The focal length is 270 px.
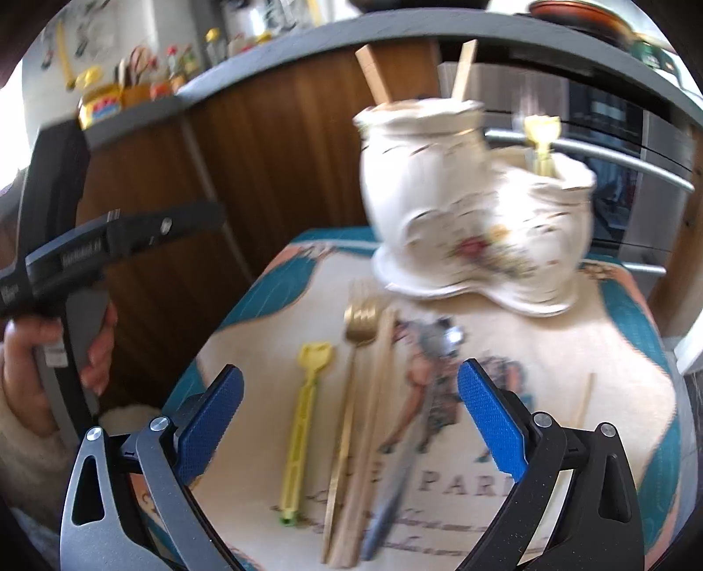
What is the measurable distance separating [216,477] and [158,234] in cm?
15.8

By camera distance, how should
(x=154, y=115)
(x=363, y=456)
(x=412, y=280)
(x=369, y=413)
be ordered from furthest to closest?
1. (x=154, y=115)
2. (x=412, y=280)
3. (x=369, y=413)
4. (x=363, y=456)

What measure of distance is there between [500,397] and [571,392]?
0.392 ft

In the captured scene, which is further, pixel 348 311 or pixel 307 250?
pixel 307 250

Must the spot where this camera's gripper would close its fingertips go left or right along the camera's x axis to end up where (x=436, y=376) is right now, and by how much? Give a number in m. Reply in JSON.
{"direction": "right", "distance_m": 0.057}

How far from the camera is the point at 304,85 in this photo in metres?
0.327

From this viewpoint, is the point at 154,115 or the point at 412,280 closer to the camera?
the point at 412,280

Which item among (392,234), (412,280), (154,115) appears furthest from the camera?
(154,115)

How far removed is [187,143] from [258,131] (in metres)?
0.170

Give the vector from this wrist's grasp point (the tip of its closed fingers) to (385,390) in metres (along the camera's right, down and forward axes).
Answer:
(0.021, 0.031, 0.043)

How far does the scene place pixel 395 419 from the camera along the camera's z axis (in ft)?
0.507

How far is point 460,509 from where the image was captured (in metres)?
0.102

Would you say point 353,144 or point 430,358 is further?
point 353,144

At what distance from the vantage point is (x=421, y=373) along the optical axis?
176 millimetres

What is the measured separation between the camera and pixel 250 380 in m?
0.195

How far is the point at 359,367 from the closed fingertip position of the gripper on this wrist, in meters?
0.064

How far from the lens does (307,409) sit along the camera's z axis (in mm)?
164

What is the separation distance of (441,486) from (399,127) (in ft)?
0.668

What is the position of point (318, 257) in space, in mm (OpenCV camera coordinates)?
(-37, -36, 294)

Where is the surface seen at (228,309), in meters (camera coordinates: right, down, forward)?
(-0.289, 0.046, 0.587)

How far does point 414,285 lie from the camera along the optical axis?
0.210 metres

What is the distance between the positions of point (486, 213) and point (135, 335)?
51.4cm

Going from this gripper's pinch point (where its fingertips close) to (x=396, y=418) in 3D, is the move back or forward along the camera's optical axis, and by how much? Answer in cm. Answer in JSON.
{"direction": "forward", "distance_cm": 2.6}

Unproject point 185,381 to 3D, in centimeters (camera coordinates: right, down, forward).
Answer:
(-14.8, 8.2, 19.8)

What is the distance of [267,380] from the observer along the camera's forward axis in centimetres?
19.3

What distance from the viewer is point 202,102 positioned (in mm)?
361

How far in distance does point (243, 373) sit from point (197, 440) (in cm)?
14.5
